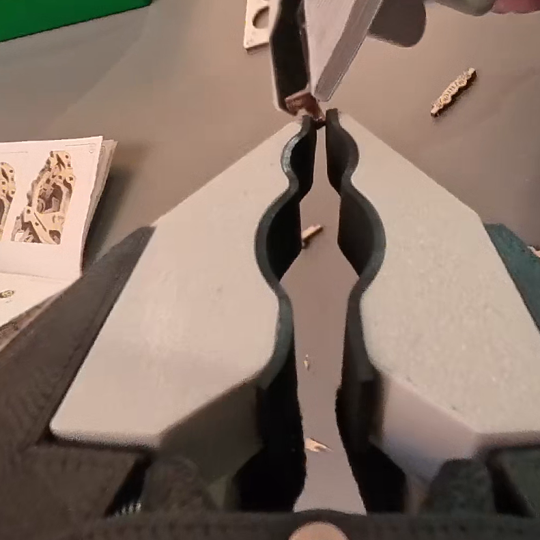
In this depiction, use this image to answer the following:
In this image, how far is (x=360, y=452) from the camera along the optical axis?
23.2 centimetres

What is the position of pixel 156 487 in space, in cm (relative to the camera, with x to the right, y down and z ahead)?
(-1.1, 2.2, 6.4)

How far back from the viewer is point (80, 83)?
1.354ft

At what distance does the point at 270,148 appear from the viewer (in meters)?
0.114

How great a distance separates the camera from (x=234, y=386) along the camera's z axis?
0.072m

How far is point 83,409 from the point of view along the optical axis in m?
0.072

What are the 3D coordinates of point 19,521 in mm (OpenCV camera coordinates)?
(-25, 24, 64)

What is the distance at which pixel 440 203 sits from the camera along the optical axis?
0.319 ft

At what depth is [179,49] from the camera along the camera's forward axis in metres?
0.376

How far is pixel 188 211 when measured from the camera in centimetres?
10.0

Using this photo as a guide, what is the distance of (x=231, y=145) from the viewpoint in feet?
1.061
